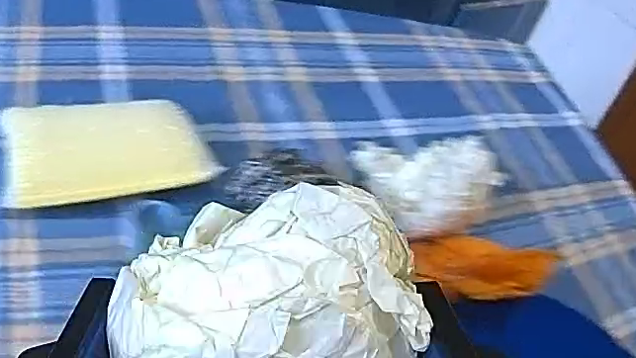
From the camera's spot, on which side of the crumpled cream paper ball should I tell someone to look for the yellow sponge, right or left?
left
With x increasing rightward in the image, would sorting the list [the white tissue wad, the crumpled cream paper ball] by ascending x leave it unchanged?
no
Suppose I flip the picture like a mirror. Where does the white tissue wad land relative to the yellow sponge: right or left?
left
